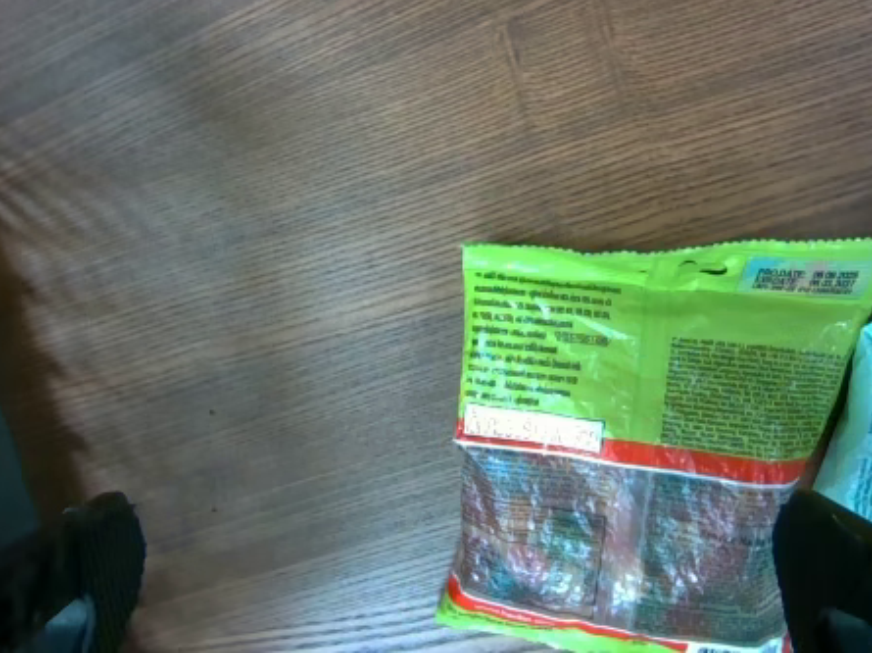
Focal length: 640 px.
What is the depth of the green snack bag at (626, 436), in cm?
22.2
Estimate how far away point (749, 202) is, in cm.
23.7
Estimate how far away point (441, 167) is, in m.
0.251
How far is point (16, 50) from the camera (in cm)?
26.9
